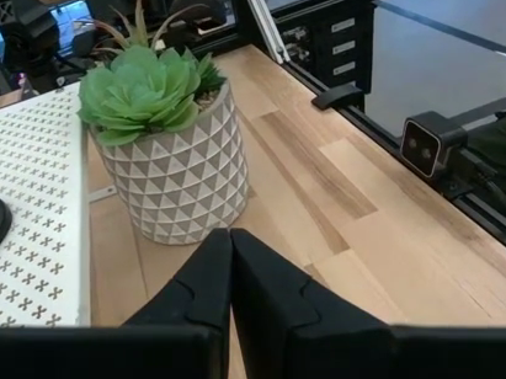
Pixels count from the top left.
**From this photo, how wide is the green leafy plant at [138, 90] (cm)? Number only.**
10.0

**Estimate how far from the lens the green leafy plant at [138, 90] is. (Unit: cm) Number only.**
32.2

